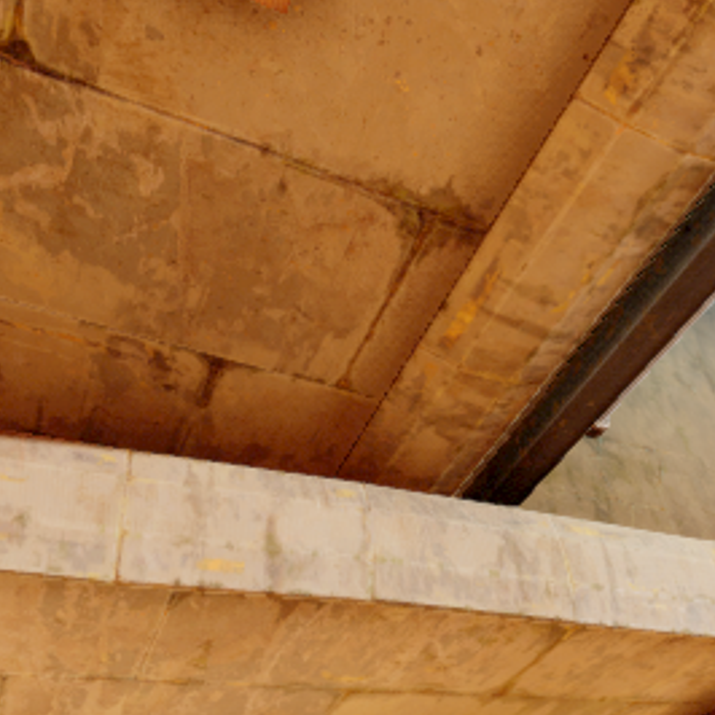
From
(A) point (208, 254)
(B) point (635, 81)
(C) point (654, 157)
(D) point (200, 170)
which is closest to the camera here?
(B) point (635, 81)

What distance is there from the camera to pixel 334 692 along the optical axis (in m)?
2.60

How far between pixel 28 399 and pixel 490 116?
140 centimetres

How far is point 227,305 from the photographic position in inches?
82.2

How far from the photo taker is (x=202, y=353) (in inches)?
86.9

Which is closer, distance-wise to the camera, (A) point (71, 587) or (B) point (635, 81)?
(B) point (635, 81)

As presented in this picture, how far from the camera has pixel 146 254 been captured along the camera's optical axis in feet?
6.52

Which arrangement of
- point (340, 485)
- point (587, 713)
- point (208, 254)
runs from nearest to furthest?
point (208, 254) → point (340, 485) → point (587, 713)

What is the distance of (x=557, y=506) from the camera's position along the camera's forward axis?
414cm

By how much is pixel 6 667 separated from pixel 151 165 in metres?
1.35

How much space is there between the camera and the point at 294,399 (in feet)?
7.62

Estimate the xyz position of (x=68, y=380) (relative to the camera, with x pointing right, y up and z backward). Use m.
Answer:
(-0.71, -0.07, -2.29)

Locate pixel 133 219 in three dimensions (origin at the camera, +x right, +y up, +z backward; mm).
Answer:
(-458, 285, -1923)

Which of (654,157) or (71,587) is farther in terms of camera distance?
(71,587)

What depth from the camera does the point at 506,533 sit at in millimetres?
2328

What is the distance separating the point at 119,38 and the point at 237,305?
65 cm

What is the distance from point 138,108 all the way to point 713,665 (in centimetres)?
244

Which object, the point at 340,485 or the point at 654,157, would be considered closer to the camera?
the point at 654,157

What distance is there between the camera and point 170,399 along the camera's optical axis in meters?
2.33

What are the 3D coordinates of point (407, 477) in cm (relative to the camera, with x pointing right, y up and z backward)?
(15, -34, -238)

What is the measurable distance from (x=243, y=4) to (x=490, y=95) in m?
0.48

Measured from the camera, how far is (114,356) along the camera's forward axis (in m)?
2.22

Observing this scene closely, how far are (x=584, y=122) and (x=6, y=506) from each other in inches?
55.5
